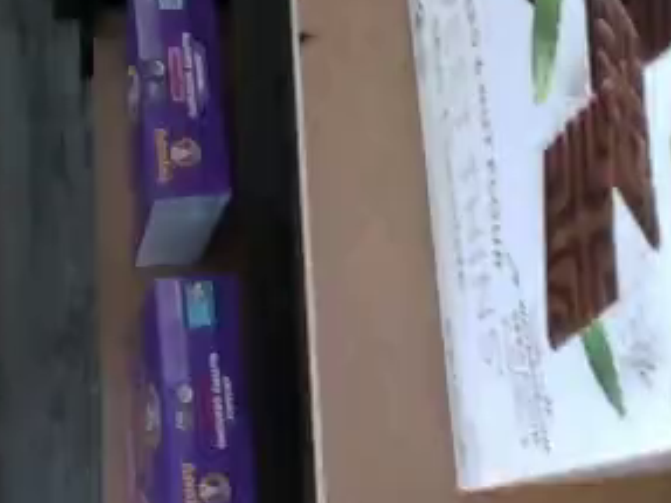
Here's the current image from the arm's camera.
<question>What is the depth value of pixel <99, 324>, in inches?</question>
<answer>40.3 inches</answer>
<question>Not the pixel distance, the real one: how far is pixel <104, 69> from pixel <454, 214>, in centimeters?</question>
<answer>74.4 centimeters</answer>
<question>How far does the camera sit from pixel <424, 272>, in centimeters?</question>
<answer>31.6 centimeters</answer>
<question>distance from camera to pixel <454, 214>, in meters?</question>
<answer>0.297 meters</answer>
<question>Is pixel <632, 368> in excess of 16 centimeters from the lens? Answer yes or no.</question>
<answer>yes</answer>
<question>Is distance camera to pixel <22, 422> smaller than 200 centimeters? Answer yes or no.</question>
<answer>yes</answer>
